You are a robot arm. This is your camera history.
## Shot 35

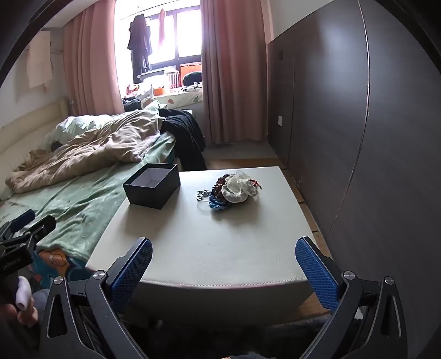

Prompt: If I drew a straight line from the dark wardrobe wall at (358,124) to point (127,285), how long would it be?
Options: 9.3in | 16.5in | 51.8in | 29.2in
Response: 29.2in

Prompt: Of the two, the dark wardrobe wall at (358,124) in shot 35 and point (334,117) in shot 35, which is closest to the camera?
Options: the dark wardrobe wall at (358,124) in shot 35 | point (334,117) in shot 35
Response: the dark wardrobe wall at (358,124) in shot 35

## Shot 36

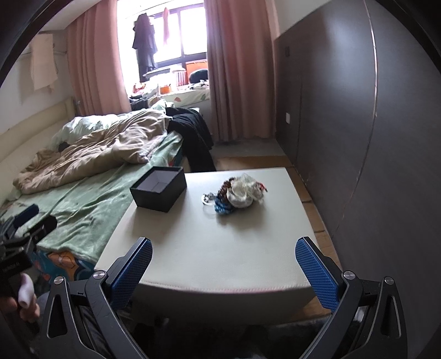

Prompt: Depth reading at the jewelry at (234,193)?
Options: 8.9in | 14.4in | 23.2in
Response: 14.4in

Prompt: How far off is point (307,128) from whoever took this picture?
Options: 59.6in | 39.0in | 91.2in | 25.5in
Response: 39.0in

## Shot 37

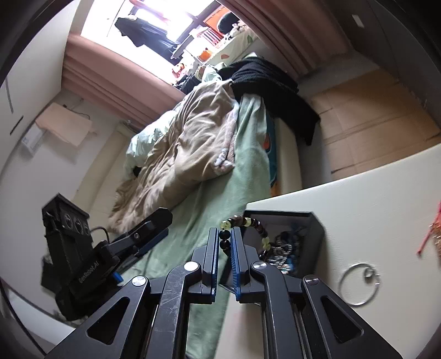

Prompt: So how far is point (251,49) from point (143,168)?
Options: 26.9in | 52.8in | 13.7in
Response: 52.8in

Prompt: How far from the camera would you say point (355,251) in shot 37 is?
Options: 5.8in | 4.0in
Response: 5.8in

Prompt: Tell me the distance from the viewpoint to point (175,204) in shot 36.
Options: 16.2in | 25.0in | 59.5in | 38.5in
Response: 16.2in

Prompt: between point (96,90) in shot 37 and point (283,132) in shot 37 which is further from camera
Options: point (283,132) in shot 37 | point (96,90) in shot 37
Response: point (96,90) in shot 37

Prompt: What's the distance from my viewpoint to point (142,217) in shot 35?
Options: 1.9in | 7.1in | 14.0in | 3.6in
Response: 14.0in

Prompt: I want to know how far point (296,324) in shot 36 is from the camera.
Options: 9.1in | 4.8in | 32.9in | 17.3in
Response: 17.3in

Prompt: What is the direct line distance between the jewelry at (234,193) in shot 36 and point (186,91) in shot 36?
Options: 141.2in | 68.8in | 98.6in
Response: 68.8in

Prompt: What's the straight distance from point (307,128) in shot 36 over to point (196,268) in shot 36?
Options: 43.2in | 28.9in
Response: 43.2in

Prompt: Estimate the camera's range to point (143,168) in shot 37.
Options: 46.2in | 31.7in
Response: 46.2in

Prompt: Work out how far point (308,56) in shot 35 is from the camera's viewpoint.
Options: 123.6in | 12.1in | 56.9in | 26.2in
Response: 26.2in

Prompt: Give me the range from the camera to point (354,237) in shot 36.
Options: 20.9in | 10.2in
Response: 20.9in

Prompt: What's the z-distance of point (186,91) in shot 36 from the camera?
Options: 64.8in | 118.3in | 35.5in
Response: 64.8in

